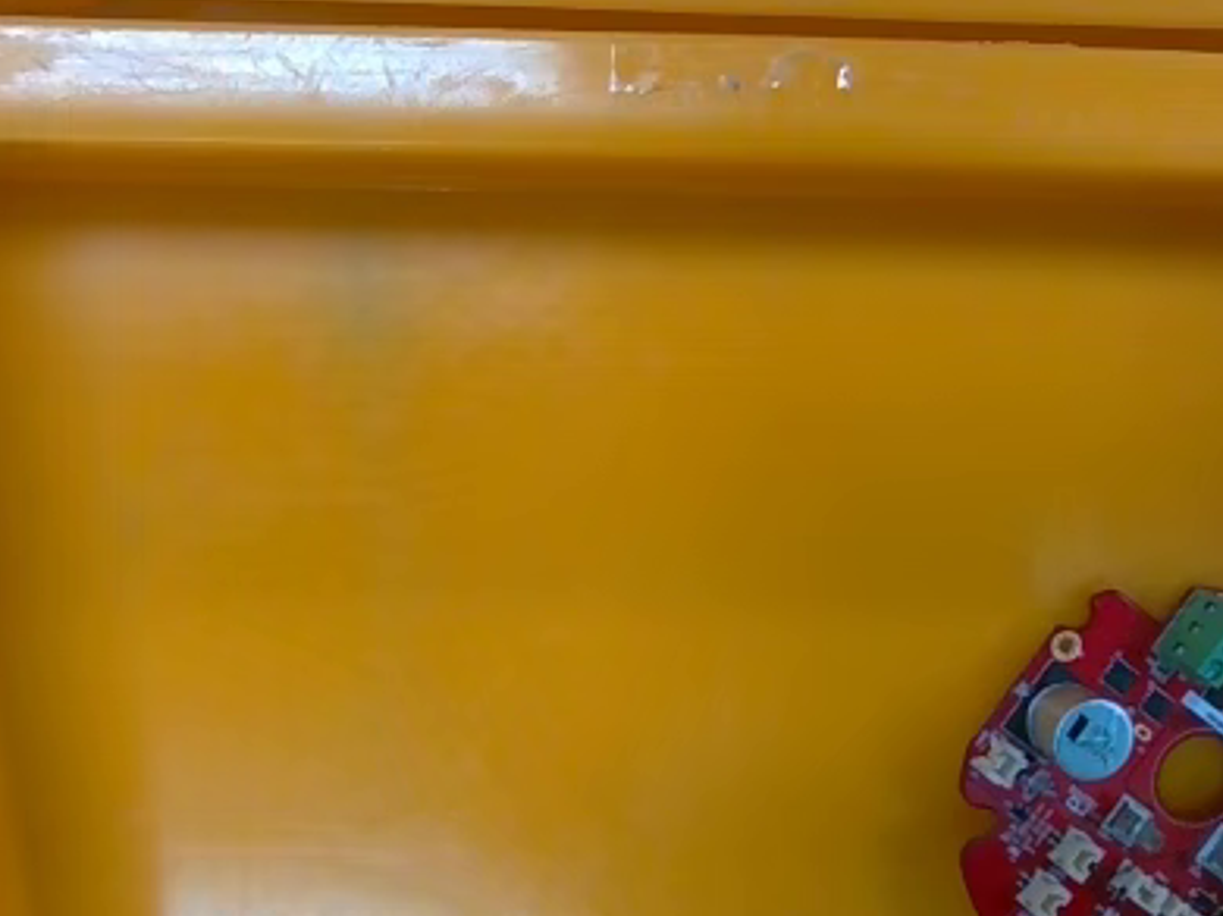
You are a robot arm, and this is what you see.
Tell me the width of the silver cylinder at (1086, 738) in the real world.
about 0.020 meters

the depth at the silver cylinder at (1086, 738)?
about 0.231 meters

